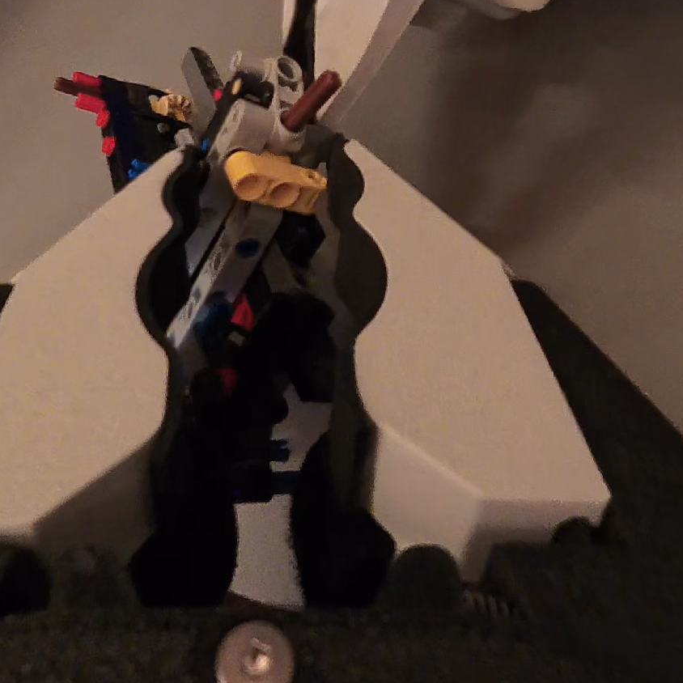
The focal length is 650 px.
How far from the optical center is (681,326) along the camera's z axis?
0.189 m

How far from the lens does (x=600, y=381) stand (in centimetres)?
8.5

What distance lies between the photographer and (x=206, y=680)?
54mm

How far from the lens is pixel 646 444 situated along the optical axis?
0.079 metres

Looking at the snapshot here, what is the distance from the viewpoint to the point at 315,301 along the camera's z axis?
0.148 m

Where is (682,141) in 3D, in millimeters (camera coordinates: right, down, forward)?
(106, -66, 210)

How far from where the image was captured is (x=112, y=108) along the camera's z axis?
167 mm

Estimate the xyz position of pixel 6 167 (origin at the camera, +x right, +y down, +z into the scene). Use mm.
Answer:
(-130, -67, 229)

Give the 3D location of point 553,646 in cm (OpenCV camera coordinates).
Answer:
(1.6, 2.3, 5.9)

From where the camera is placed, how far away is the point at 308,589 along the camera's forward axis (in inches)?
6.79

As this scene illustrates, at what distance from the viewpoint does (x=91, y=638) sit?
0.055 metres

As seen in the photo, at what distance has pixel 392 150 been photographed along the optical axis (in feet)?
0.717
